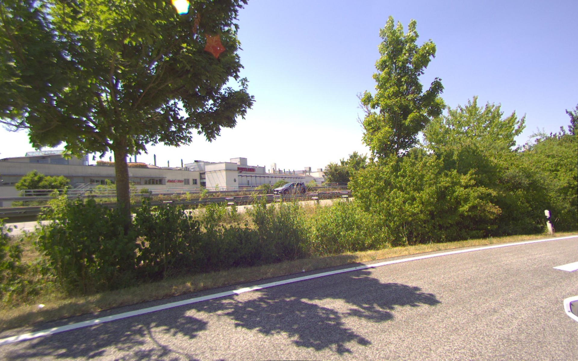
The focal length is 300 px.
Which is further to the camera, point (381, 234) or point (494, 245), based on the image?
point (381, 234)

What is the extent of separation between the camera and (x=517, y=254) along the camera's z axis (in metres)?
6.68

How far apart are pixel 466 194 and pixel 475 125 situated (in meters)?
9.15

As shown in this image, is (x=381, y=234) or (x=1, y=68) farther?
(x=381, y=234)

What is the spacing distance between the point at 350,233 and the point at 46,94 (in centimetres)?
716

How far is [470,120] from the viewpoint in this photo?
692 inches

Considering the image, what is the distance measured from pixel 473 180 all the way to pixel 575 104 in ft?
72.0

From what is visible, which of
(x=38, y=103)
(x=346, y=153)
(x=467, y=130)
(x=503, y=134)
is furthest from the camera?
(x=346, y=153)

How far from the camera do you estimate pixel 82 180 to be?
233 feet

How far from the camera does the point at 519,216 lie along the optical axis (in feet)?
40.1

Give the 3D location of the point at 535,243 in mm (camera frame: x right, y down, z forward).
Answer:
(6606, 1591, 8018)

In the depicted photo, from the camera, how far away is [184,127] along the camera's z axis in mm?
6621

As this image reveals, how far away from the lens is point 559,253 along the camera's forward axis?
22.5 feet

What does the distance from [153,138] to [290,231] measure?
3831 mm

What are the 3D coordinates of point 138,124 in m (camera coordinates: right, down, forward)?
(-2.36, -0.86, 4.58)

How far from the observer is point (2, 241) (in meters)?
4.39

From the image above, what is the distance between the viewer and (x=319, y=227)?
8009 mm

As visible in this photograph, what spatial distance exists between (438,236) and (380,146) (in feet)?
13.0

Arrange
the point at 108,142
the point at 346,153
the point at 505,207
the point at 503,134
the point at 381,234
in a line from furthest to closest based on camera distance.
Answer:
the point at 346,153
the point at 503,134
the point at 505,207
the point at 381,234
the point at 108,142

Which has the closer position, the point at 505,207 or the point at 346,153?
the point at 505,207

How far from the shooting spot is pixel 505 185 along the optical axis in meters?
13.1

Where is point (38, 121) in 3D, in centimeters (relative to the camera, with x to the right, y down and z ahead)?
(-336, -78, 394)

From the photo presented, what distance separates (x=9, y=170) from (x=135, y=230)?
75.3 metres
